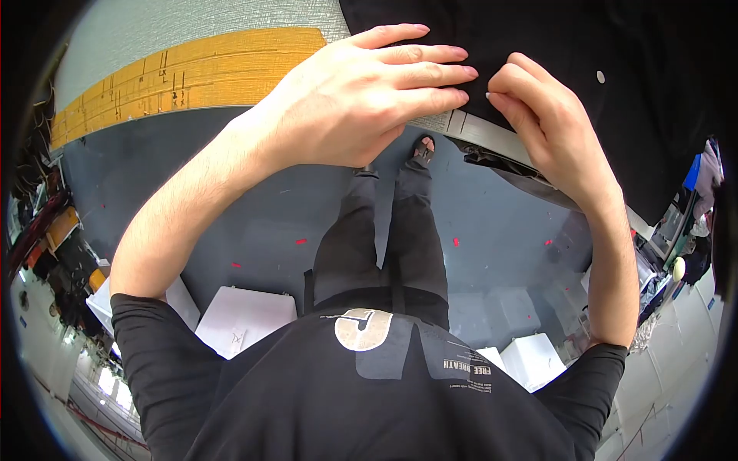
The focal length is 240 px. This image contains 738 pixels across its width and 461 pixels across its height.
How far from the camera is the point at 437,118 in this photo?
6.59 inches

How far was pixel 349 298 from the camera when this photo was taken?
0.449m

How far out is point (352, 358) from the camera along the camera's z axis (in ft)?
0.674

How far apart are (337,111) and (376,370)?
0.211 metres

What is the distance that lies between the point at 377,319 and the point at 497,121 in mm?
229

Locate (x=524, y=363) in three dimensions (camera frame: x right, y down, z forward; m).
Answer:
(1.642, 1.287, 1.843)

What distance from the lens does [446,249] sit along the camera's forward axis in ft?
4.635

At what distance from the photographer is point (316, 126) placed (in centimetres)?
12.5

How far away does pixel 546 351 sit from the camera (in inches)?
71.46

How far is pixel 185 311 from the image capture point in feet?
4.502

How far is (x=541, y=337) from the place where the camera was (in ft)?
6.487

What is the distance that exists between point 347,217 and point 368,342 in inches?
18.82

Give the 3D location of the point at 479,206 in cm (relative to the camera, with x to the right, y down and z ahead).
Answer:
(64.1, -19.9, 126.4)

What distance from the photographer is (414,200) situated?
0.732 meters

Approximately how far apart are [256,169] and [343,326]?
0.176 meters

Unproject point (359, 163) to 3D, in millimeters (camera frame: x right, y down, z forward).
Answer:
(-7, -54, 157)
